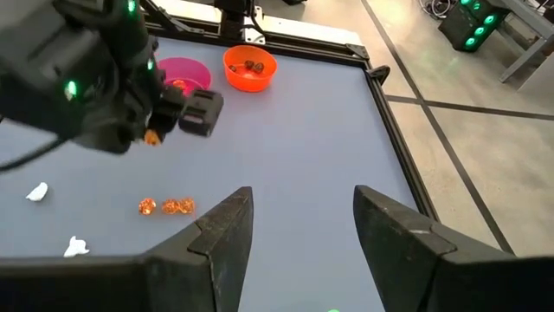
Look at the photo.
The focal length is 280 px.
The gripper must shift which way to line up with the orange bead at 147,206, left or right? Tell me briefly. Going by the photo, left.
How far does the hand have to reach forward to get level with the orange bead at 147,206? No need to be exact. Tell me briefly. The orange bead at 147,206: 0.26m.
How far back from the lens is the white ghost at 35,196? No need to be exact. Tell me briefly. Estimated at 0.38m.
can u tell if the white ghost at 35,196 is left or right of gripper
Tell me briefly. Easy: left.
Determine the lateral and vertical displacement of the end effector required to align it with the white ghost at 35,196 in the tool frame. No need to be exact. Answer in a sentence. It's 0.34m to the left and 0.13m down in the gripper's frame.
